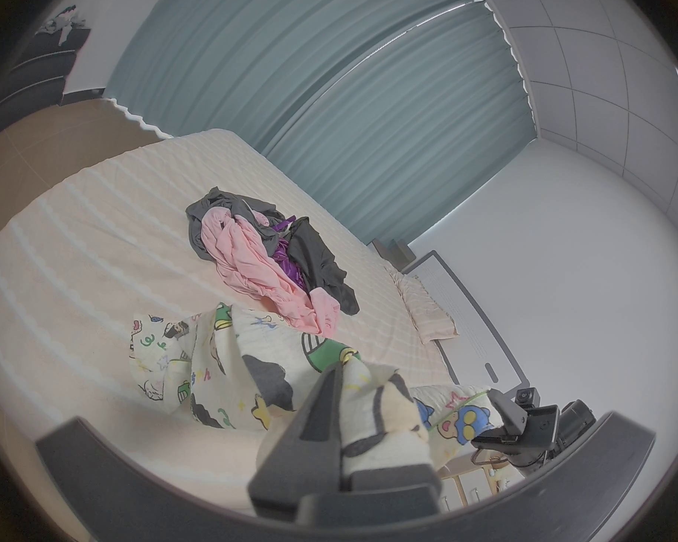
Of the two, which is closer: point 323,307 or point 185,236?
point 185,236

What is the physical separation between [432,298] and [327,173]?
4.647 ft

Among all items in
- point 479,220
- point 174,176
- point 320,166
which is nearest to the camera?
point 174,176

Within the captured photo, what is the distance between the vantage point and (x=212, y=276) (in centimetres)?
35.6

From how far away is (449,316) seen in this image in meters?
1.39

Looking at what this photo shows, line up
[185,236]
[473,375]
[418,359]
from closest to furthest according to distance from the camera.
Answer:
1. [185,236]
2. [418,359]
3. [473,375]

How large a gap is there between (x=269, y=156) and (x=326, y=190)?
0.54m

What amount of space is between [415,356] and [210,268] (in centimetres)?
95.0

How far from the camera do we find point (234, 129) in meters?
1.10

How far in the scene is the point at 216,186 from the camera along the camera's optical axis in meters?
0.49

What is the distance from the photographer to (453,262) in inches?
64.41

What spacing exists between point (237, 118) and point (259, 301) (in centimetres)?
143.6

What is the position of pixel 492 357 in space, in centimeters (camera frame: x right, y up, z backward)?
(106.1, -61.0, -103.7)

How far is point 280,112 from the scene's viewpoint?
108.5cm

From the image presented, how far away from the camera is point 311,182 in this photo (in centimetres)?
150.1

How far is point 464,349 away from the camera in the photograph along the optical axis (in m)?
1.21

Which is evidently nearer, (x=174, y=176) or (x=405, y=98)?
(x=174, y=176)

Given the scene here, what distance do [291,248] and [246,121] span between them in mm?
1255

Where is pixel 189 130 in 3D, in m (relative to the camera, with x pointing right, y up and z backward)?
(-1.139, 1.048, -1.015)

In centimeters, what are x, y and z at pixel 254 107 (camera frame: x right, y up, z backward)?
(-60.2, 114.3, -102.6)

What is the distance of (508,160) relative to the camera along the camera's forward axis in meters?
1.52

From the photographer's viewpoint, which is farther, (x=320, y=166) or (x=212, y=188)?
(x=320, y=166)

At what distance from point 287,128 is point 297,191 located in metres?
0.52
